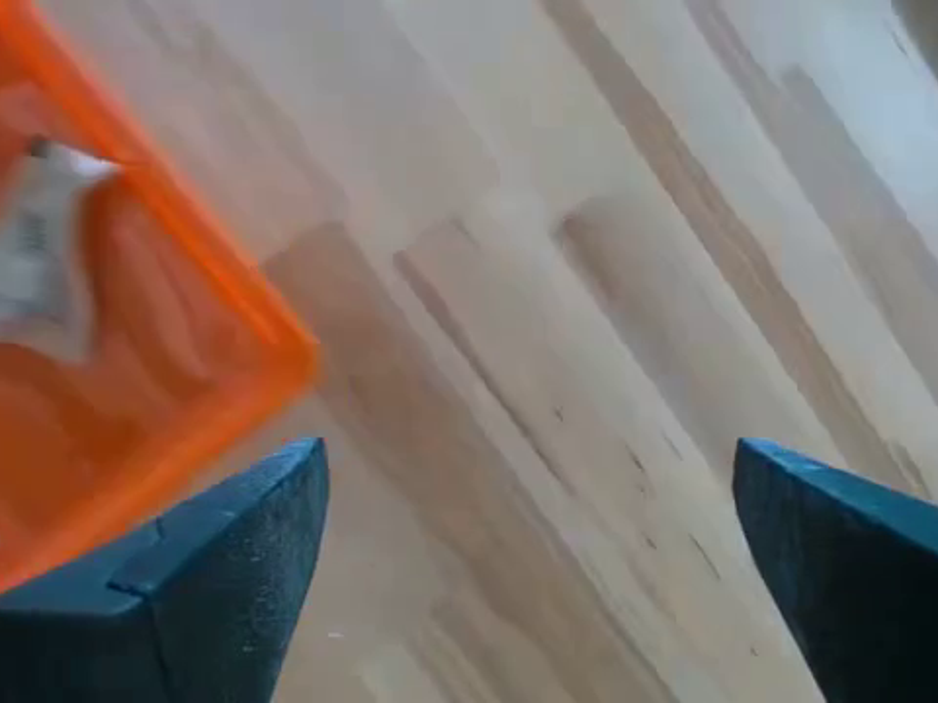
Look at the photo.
Q1. distance from fingertips to the small square orange plastic bin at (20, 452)?
A1. 15.6 cm

